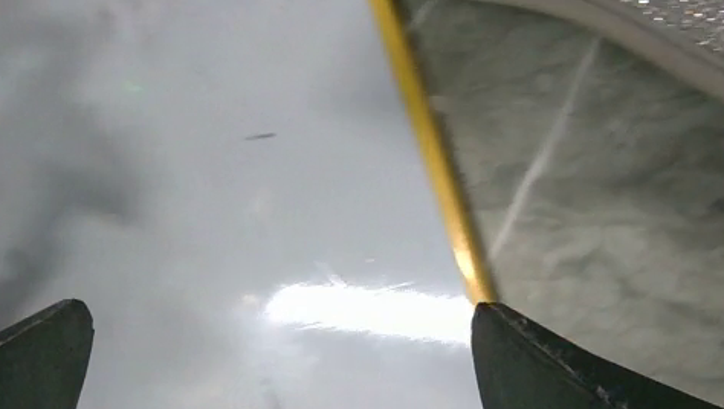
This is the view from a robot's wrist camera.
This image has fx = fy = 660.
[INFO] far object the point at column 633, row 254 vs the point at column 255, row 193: point at column 255, row 193
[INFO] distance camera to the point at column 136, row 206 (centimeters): 25.5
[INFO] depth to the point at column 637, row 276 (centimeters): 18.8
